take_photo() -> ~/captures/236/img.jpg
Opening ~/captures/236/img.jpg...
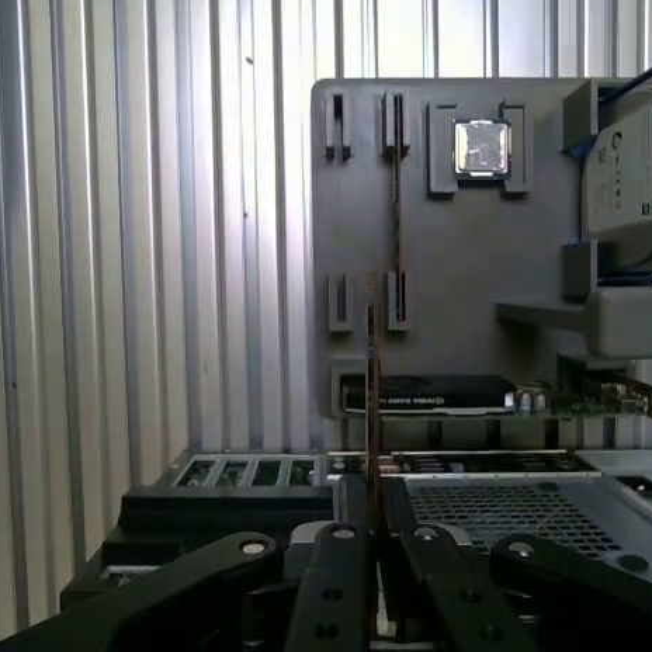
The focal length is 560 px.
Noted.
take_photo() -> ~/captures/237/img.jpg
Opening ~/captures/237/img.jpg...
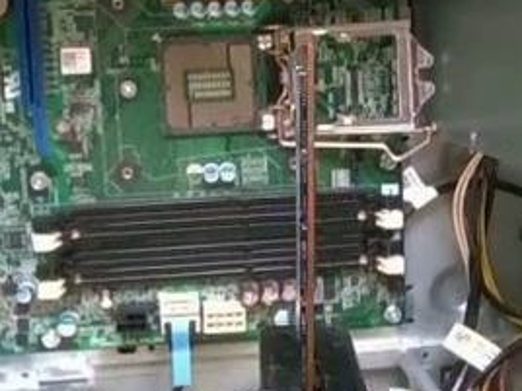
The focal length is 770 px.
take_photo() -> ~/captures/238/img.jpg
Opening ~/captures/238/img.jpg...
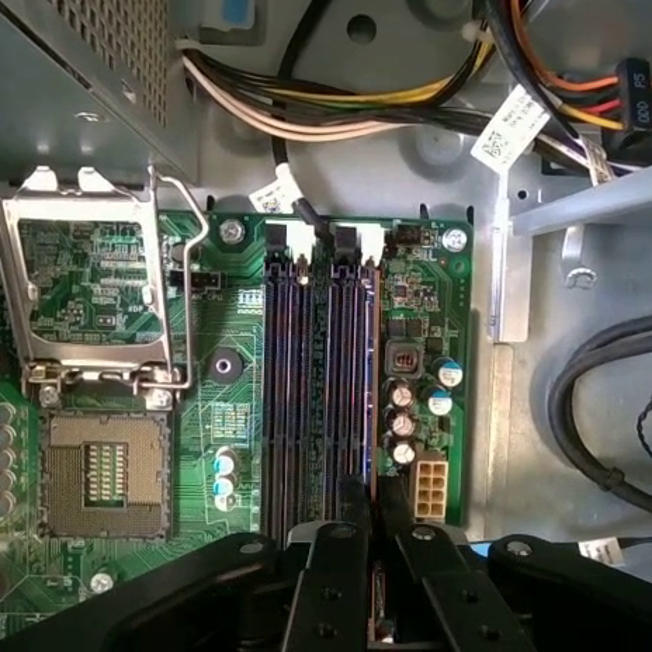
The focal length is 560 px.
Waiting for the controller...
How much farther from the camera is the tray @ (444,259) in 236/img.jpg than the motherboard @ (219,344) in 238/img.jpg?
175 millimeters
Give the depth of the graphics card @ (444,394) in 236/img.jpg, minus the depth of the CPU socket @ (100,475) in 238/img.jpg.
108 millimeters
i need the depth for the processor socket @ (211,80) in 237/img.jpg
343 millimeters
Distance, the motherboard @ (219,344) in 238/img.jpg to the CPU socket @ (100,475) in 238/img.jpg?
58 millimeters
